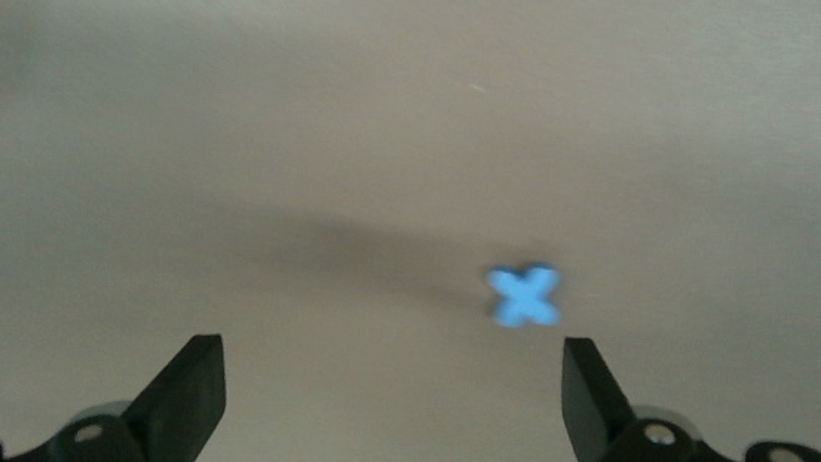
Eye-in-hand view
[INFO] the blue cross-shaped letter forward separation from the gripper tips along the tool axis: 6.6cm
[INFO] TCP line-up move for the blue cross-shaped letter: 4.8cm to the right; 0.1cm up
